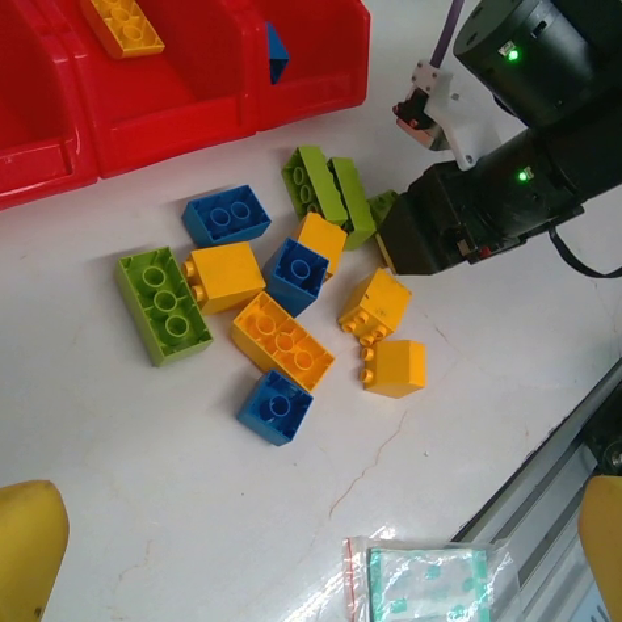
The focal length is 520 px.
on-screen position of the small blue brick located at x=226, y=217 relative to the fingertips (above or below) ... above
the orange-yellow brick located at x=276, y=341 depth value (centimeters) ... 31.7
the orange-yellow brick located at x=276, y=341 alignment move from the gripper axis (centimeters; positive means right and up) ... (-2.6, -8.1)
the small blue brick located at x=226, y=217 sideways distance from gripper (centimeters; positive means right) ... -6.0
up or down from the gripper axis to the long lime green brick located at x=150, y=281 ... down
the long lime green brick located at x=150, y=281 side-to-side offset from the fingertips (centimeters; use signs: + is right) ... -9.9
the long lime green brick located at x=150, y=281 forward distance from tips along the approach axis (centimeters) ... 21.1
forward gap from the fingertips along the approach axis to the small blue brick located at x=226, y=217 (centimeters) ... 25.9
